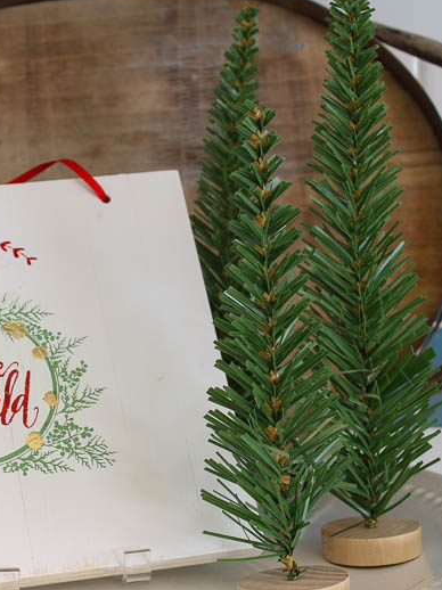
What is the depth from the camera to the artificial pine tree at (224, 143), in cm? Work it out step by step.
Edges: (254, 7), (207, 297)
Actual span across the view ≈ 18.5 cm
Span in pixels = √((254 − 207)² + (297 − 7)²) = 294 px
Focal length ≈ 820 px
Distance = focal length × actual span / span in pixels = 820 × 18.5 / 294 = 51.6 cm
